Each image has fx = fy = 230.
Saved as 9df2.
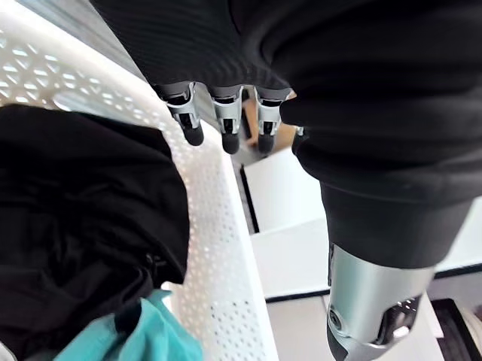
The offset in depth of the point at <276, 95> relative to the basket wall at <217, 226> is -0.135 metres.
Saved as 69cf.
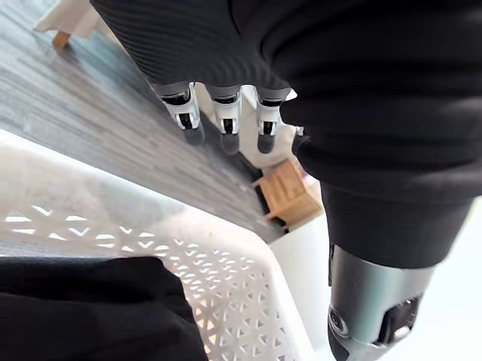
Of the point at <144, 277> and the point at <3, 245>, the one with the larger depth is the point at <144, 277>.
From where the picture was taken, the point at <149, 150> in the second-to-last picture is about 0.219 metres away.
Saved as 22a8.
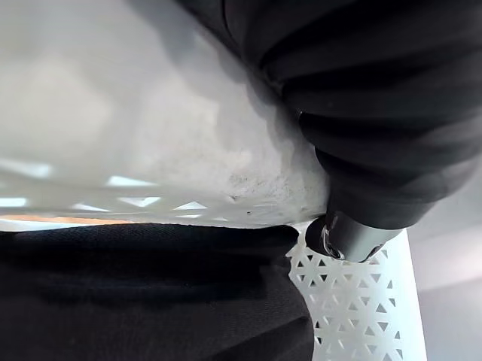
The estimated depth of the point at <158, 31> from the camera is 0.044 metres.
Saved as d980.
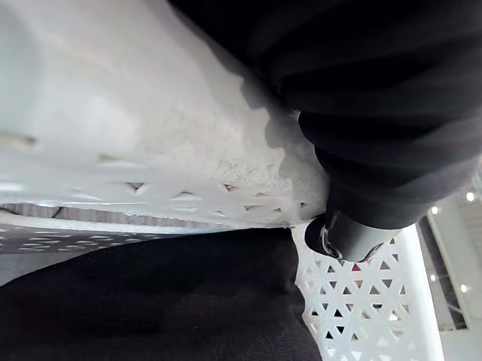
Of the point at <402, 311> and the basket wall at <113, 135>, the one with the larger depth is the point at <402, 311>.
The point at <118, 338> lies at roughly 0.091 metres from the camera.
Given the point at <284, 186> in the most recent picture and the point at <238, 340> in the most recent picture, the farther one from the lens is the point at <238, 340> in the most recent picture.
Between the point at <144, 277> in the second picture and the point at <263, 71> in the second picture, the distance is 0.101 metres.
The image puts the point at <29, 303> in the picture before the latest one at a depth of 0.074 metres.
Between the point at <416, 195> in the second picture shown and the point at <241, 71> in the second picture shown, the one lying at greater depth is the point at <241, 71> in the second picture shown.
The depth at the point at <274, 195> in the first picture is 1.549 metres.
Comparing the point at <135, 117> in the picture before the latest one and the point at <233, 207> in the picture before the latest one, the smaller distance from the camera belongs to the point at <135, 117> in the picture before the latest one.
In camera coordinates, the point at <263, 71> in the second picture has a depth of 0.087 metres.
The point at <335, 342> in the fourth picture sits 0.151 metres from the camera.
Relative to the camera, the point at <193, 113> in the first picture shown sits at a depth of 0.154 metres.
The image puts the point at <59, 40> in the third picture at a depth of 0.039 metres.
